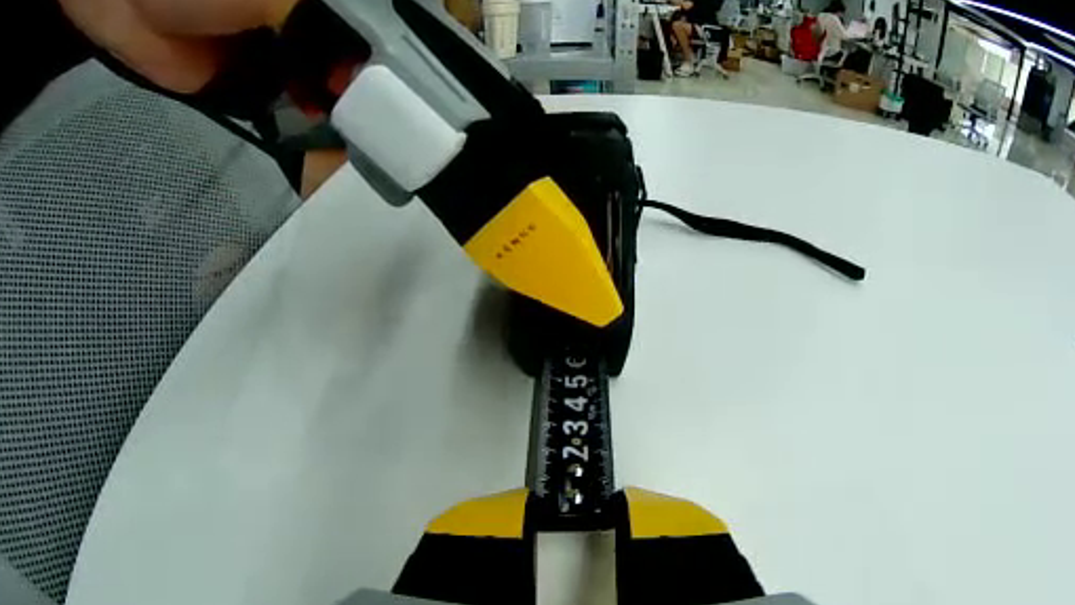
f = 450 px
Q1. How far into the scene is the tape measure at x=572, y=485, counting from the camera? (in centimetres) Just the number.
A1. 11.4

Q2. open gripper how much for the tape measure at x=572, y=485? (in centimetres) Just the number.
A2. 2.4

